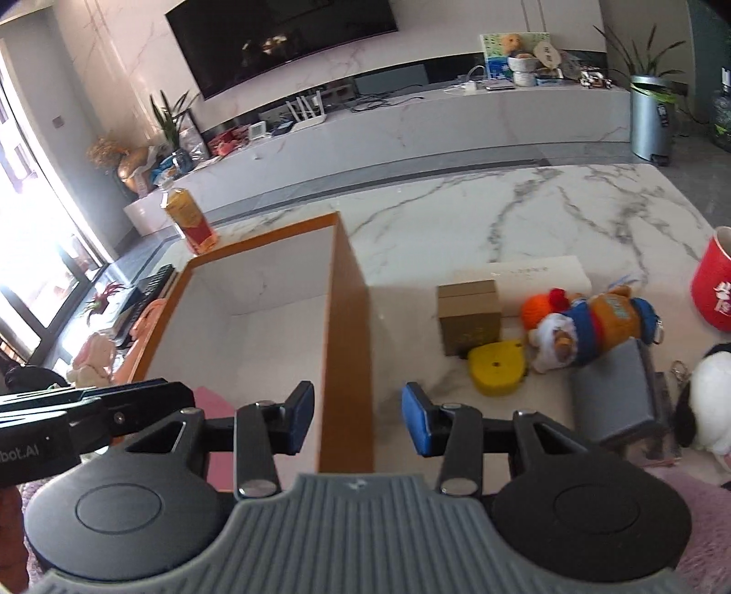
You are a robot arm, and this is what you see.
Comparing the spot at (189, 72) with the spot at (312, 229), the nearer to the camera is the spot at (312, 229).
By my estimate, the spot at (480, 443) is 0.07 m from the camera.
Between the spot at (289, 39) and the spot at (129, 233), the lens is nearest to the spot at (289, 39).
The picture puts the spot at (109, 73) at a depth of 1.53 m.
Looking through the camera, the spot at (580, 450) is about 0.06 m away.
